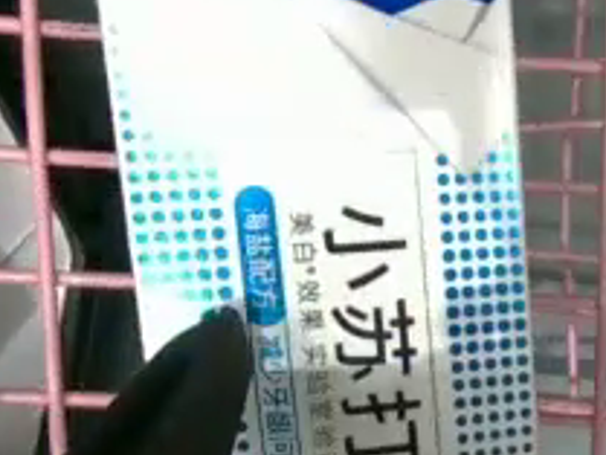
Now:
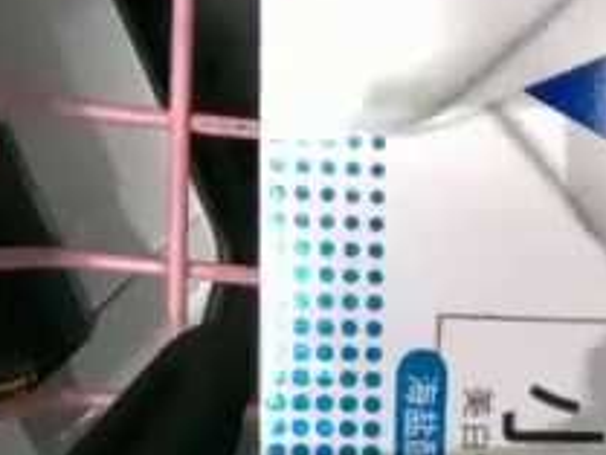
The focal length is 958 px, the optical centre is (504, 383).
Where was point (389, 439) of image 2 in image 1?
[236, 260]
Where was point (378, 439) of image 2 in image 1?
[227, 261]
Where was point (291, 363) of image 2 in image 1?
[149, 206]
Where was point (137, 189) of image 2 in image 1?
out of view
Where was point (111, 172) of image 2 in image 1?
out of view
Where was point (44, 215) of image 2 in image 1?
out of view
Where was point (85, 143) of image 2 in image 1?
out of view
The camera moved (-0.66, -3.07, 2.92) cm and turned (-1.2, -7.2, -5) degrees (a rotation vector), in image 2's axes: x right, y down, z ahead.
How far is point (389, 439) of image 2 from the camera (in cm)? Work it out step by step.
Match in image 1: (236, 260)
Lens distortion: small
Without the rotation = (236, 260) rotated by (1.2, 7.2, 5) degrees = (373, 226)
Shift in y = 226 − 439 = -213 px
Pixels from centre = 226 − 383 = -157 px
Depth = (focal length × move down − pixels from centre × move ahead) ÷ shift = (958 × (-3.07) − (-157) × 2.92) ÷ (-213) = (-2941.06 − (-458.44)) ÷ (-213) = -2482.62 ÷ (-213) = 11.7 cm
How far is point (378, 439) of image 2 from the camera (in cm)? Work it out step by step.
Match in image 1: (227, 261)
Lens distortion: small
Without the rotation = (227, 261) rotated by (1.2, 7.2, 5) degrees = (365, 226)
Shift in y = 226 − 439 = -213 px
Pixels from centre = 226 − 383 = -157 px
Depth = (focal length × move down − pixels from centre × move ahead) ÷ shift = (958 × (-3.07) − (-157) × 2.92) ÷ (-213) = (-2941.06 − (-458.44)) ÷ (-213) = -2482.62 ÷ (-213) = 11.7 cm
